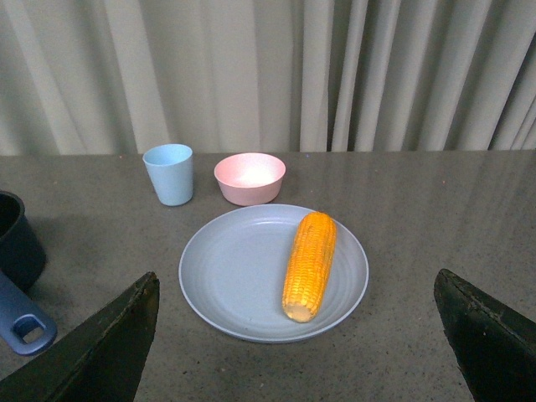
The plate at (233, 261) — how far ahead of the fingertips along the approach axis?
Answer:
about 262 mm
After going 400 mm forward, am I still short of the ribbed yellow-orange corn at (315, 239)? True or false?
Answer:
false
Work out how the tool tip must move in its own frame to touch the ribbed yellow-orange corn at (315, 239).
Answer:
right by 47 mm, down by 165 mm and forward by 249 mm
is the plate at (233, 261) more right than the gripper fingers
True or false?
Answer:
false
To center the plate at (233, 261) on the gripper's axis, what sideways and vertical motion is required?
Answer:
left by 54 mm and down by 211 mm
